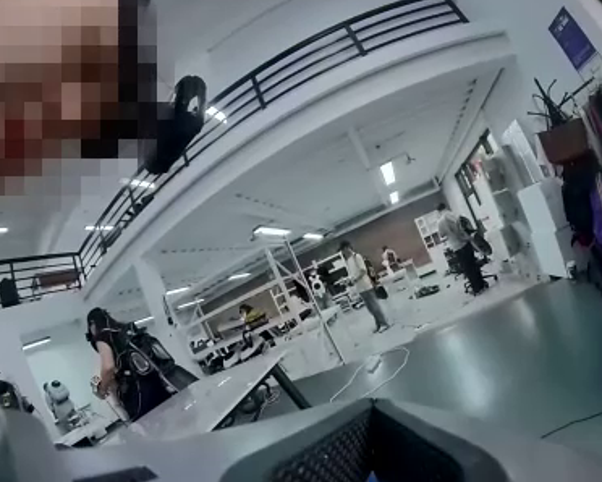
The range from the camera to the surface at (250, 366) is 0.92 meters.
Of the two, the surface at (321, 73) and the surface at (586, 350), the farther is the surface at (321, 73).
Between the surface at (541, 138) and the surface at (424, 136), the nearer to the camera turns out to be the surface at (541, 138).
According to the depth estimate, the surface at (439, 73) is 1.98 meters from the camera.
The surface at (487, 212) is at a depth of 3.62 meters.
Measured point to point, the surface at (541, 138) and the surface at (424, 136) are 2.94 meters apart.
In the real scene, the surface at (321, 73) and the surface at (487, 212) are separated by 3.58 meters, point to point.
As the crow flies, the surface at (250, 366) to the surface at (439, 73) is 2.85 meters.
